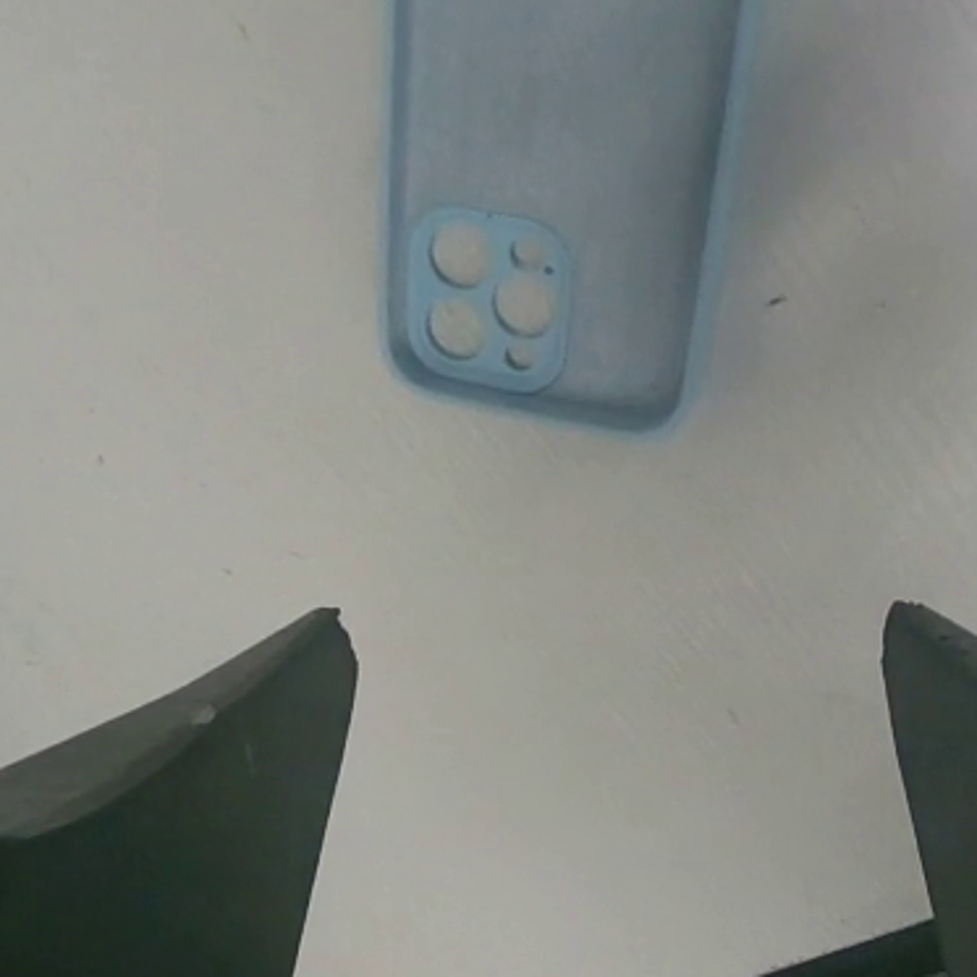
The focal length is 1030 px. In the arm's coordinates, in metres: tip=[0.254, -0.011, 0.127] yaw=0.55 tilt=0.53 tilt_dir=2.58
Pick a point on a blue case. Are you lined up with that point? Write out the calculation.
Blue case: pixel (574, 1)
Where the gripper would land: (745, 389)
Offset right in the image ≈ -0.040 m
Offset up in the image ≈ 0.089 m
Image right, in the arm's axes = (cos(yaw), sin(yaw)) = (cos(0.55), sin(0.55)) = (0.853, 0.523)
Image up, in the arm's axes = (-sin(yaw), cos(yaw)) = (-0.523, 0.853)
Move = offset right · image right + offset up · image up = -0.040 · (0.853, 0.523) + 0.089 · (-0.523, 0.853) = (-0.081, 0.055) m
Target = tip + move = (0.254, -0.011) + (-0.081, 0.055) = (0.173, 0.044) m
Length of the move = √((-0.081)² + 0.055²) = 0.098 m
Lined up (within 0.02 m)? 0.098 ≥ 0.02, so no
